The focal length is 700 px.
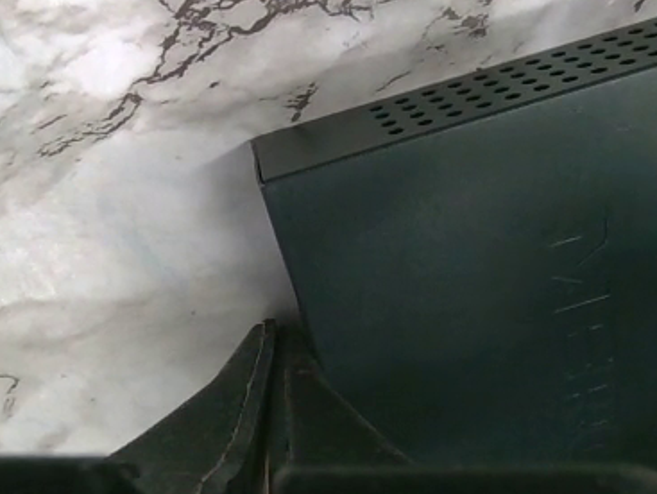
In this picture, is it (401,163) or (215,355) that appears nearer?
(401,163)

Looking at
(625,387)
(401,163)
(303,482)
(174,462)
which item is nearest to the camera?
(303,482)

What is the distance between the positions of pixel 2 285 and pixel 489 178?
95 mm

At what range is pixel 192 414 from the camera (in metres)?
0.094

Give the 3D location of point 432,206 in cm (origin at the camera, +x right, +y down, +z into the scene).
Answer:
(1.7, -0.7, 11.7)

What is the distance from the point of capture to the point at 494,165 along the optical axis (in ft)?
0.378

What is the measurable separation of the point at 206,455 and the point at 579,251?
7.6 centimetres

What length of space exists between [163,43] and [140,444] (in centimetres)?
7.1

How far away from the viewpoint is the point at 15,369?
0.145 meters

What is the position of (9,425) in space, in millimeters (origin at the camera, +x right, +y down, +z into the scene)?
(-70, 39, 150)

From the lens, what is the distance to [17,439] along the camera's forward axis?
0.499 ft

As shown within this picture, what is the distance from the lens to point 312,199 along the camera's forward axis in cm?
11.4

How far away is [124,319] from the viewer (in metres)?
0.144

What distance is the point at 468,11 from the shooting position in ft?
0.421

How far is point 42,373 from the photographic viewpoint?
146 mm

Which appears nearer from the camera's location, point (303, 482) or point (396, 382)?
point (303, 482)

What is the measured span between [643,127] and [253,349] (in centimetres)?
7.6

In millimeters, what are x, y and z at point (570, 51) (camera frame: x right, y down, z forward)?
(44, -36, 129)

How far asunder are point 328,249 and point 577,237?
0.043 m

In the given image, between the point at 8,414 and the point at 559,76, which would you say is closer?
the point at 559,76

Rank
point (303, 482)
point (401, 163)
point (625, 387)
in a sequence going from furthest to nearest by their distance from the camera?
point (625, 387), point (401, 163), point (303, 482)

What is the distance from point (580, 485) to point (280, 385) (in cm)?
7.9

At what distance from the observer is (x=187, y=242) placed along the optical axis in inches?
5.46
